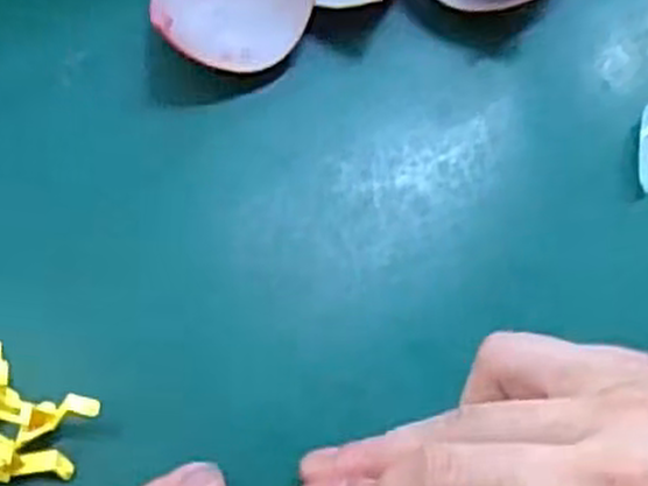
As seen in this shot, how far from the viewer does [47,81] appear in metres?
0.343

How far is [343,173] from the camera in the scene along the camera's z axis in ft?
1.247

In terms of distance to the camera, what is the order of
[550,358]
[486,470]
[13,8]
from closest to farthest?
[486,470] < [550,358] < [13,8]

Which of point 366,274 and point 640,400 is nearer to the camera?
point 640,400

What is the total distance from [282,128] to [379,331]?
0.090m

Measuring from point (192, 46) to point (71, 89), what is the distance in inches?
1.89

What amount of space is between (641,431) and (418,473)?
5.6cm

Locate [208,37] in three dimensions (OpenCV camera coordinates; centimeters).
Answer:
(-4.4, -7.7, 35.0)

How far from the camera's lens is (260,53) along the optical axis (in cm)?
35.3

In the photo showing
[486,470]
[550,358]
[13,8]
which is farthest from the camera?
[13,8]

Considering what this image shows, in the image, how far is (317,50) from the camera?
37.2 centimetres

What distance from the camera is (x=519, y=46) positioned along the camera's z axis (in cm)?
38.2

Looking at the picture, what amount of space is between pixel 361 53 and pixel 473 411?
0.170 meters

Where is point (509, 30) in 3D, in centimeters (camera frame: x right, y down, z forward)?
(7.3, -8.4, 37.7)

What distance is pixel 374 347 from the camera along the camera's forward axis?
37.6 centimetres

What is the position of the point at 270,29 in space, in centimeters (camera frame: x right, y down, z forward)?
(-2.0, -8.0, 35.2)

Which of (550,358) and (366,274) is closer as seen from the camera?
(550,358)

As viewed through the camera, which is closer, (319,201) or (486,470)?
(486,470)

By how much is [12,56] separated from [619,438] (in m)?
0.251

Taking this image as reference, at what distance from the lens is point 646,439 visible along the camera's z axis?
0.232m

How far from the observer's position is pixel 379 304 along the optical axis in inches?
14.79

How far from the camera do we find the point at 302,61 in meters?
0.371

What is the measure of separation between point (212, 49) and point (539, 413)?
18.2cm
